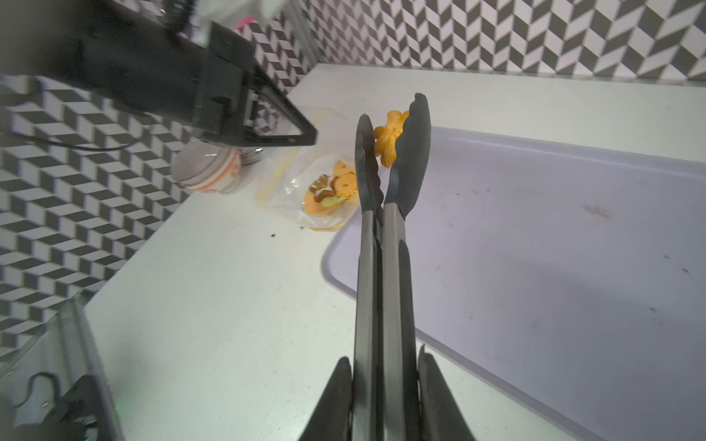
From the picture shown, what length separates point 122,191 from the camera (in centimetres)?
48.6

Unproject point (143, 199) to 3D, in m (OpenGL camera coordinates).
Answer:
(-0.457, 0.054, -0.511)

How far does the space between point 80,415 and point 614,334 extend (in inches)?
23.85

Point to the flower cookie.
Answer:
(386, 141)

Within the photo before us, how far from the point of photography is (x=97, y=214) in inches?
18.49

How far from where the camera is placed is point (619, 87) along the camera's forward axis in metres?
0.34

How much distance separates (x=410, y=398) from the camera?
0.07 m

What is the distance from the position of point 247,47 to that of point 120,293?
489 millimetres

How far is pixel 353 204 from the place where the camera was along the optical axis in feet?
1.19

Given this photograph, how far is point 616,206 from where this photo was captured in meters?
0.26

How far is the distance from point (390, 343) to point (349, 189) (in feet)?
0.96

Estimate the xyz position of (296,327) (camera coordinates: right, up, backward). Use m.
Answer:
(-0.081, -0.114, -0.297)

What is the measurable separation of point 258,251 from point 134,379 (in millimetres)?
222

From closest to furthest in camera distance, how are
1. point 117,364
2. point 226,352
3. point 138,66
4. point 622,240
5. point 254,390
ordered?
point 138,66, point 622,240, point 254,390, point 226,352, point 117,364

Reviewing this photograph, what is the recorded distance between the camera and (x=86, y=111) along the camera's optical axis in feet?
1.37

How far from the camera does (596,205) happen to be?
26.3 cm

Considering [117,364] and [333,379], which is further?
[117,364]

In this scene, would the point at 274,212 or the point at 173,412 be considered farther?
the point at 274,212
